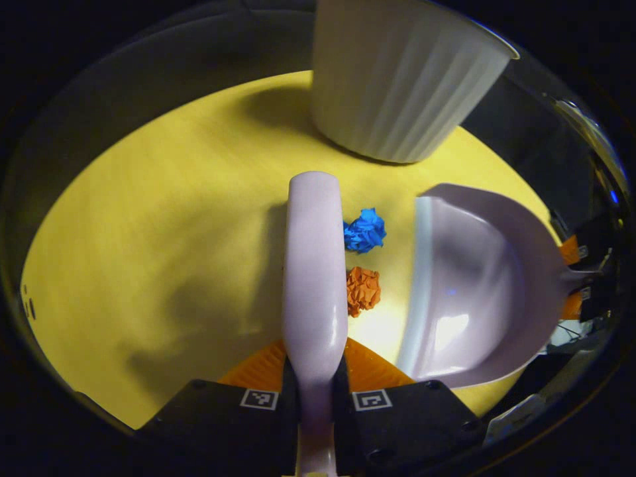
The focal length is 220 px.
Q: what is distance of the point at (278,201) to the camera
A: 20.1 cm.
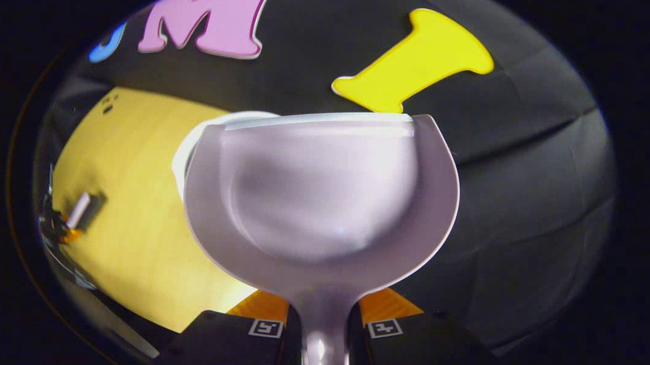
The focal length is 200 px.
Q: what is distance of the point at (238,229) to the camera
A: 14.9 cm.
